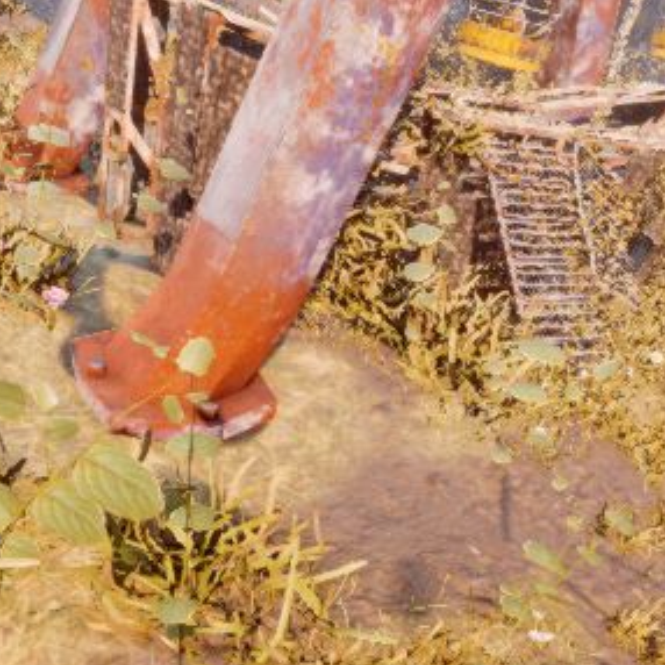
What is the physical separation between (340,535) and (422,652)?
1.95 m

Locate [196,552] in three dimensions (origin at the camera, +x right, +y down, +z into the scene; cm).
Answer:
(-115, 188, 603)

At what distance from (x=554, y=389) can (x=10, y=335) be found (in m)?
7.52

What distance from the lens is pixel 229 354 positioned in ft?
28.6

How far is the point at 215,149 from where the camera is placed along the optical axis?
10667 millimetres

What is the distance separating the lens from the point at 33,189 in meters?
8.76

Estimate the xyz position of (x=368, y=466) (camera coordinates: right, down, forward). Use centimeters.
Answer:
(43, 169, 900)

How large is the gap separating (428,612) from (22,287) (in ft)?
22.4

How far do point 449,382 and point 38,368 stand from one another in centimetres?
562

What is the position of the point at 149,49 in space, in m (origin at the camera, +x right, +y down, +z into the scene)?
(-2.97, -4.41, 12.64)

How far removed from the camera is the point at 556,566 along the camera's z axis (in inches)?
198

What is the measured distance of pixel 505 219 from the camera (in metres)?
12.9

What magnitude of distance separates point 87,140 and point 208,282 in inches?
320

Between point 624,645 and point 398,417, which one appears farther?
point 398,417

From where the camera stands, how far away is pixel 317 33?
328 inches

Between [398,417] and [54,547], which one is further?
[398,417]

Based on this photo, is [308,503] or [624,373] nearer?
[308,503]

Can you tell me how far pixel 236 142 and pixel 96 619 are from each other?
5602 millimetres

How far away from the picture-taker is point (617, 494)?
32.0 ft

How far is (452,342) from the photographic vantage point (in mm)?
10484

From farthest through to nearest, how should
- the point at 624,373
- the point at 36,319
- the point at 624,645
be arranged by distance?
the point at 624,373, the point at 36,319, the point at 624,645

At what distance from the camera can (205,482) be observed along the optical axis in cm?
808

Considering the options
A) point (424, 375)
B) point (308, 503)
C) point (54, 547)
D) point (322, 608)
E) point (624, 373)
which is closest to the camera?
point (322, 608)
